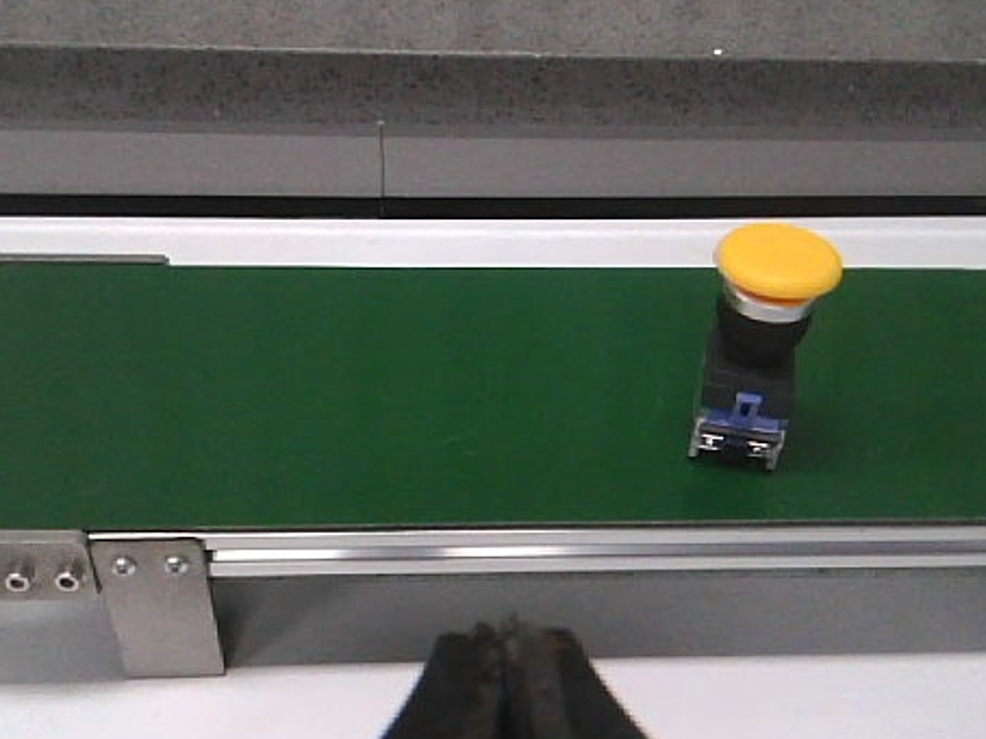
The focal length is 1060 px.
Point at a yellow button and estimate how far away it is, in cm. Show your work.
Position in the image: (778, 261)
Edges: (717, 262), (841, 262)
Size in the image = 841 - 717 = 124 px
Real size ≈ 3.8 cm
Depth = focal length × real size / size in the image = 1060 × 3.8 / 124 = 32.5 cm
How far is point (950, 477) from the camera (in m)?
0.364
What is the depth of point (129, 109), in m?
0.554
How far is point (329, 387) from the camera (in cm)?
38.6
